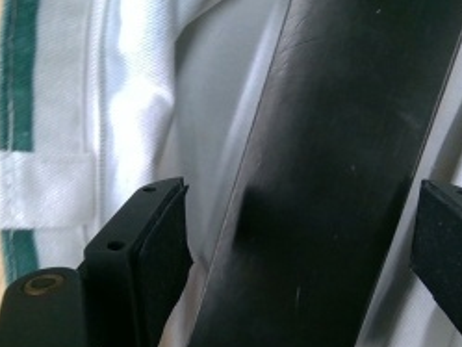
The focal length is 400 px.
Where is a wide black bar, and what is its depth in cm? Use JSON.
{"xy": [372, 36], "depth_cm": 11.0}
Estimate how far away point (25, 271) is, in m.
0.12
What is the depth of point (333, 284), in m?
0.12
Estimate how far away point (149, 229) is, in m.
0.08
